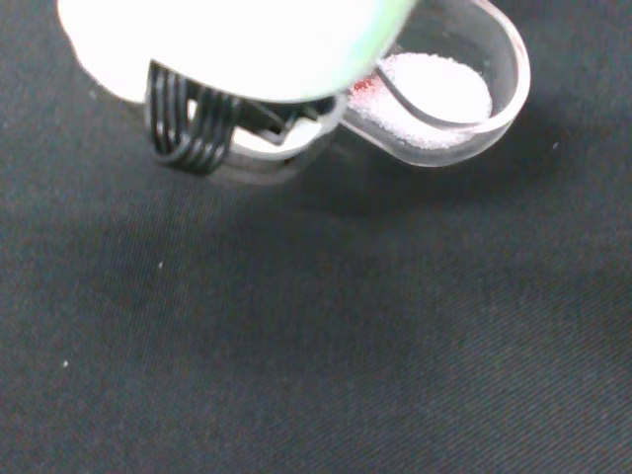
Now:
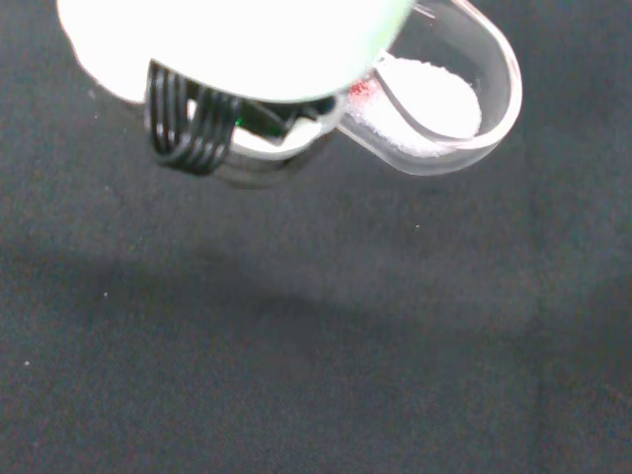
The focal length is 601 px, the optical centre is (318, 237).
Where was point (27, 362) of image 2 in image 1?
[65, 362]
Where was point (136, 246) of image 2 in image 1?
[193, 200]
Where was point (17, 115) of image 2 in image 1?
[27, 53]
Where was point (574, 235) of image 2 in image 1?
out of view
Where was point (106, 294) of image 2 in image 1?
[160, 265]
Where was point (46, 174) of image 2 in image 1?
[69, 120]
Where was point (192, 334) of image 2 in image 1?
[280, 308]
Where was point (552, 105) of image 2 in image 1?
out of view
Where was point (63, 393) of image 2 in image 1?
[117, 400]
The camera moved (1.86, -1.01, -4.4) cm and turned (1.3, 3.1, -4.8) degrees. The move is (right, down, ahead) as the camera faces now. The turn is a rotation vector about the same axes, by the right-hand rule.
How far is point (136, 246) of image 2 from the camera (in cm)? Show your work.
In image 1: (193, 200)
Lens distortion: small
Corrected for the turn = (193, 200) rotated by (-1.3, -3.1, 4.8) degrees = (162, 201)
Disparity in y = 201 - 246 = -45 px
Pixels from centre = 201 - 237 = -36 px
Depth = (focal length * move down - pixels from centre * move ahead) / disparity = (601 * (-1.01) - (-36) * (-4.4)) / (-45) = (-607.01 - 158.4) / (-45) = -765.41 / (-45) = 17.0 cm
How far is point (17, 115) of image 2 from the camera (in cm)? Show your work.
In image 1: (27, 53)
Lens distortion: small
Corrected for the turn = (27, 53) rotated by (-1.3, -3.1, 4.8) degrees = (4, 37)
Disparity in y = 37 - 115 = -78 px
Pixels from centre = 37 - 237 = -200 px
Depth = (focal length * move down - pixels from centre * move ahead) / disparity = (601 * (-1.01) - (-200) * (-4.4)) / (-78) = (-607.01 - 880) / (-78) = -1487.01 / (-78) = 19.1 cm
